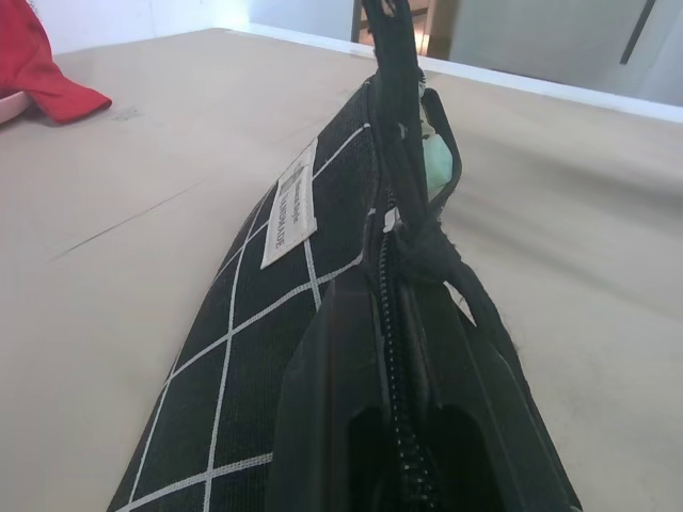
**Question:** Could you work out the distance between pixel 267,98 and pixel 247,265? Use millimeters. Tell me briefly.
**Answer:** I'd say 335 millimetres.

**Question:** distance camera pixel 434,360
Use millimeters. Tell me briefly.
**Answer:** I'd say 63 millimetres.

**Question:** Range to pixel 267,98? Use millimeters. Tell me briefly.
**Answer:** Around 451 millimetres.

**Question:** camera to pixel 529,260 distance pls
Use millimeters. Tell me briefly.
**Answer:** About 239 millimetres.

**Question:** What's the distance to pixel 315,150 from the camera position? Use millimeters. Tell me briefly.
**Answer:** Looks like 174 millimetres.

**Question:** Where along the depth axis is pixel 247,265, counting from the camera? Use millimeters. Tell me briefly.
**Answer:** Approximately 167 millimetres.

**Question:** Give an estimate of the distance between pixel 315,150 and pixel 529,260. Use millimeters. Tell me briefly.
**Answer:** approx 143 millimetres

